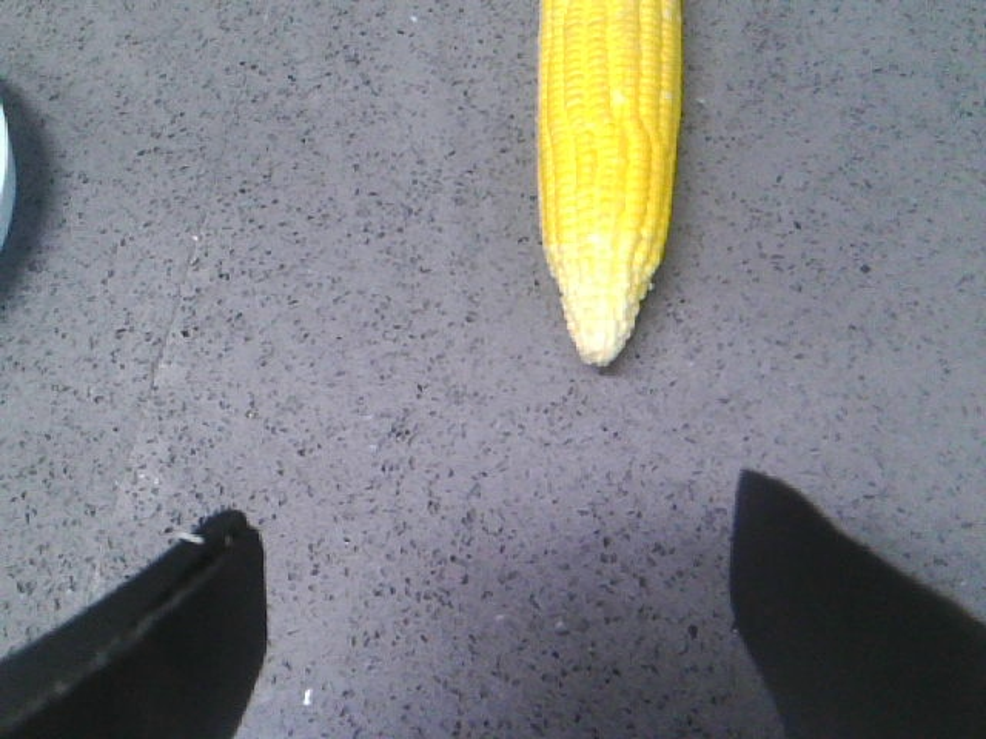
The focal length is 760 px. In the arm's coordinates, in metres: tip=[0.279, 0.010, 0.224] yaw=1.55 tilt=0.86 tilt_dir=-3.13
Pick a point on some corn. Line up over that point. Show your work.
Corn: at (610, 53)
Where the gripper would land: (523, 654)
Offset right in the image ≈ 0.036 m
Offset up in the image ≈ 0.177 m
Image right, in the arm's axes = (cos(yaw), sin(yaw)) = (cos(1.55), sin(1.55)) = (0.021, 1.000)
Image up, in the arm's axes = (-sin(yaw), cos(yaw)) = (-1.000, 0.021)
Move = offset right × image right + offset up × image up = 0.036 × (0.021, 1.000) + 0.177 × (-1.000, 0.021) = (-0.176, 0.040) m
New position = tip + move = (0.279, 0.010) + (-0.176, 0.040) = (0.103, 0.050) m
Length of the move = √((-0.176)² + 0.040²) = 0.180 m
Already lined up (within 0.02 m)? 0.180 ≥ 0.02, so no
